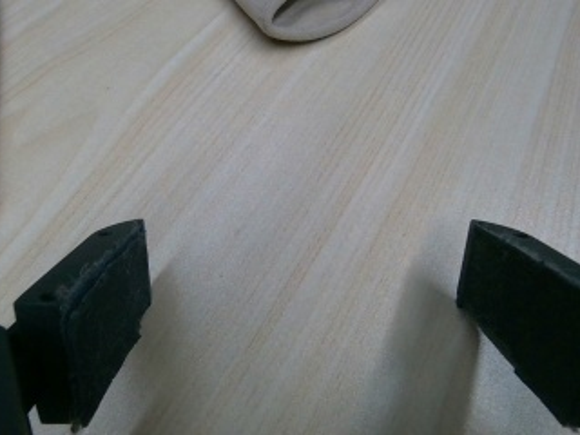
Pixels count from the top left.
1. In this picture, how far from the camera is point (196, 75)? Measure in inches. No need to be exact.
6 in
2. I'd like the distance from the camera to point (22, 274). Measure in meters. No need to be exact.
0.10 m
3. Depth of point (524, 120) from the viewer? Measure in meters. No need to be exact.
0.14 m
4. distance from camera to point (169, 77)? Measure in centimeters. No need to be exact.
14 cm
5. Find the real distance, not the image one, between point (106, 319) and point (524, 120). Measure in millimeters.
143 mm
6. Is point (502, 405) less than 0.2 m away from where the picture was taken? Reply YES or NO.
YES
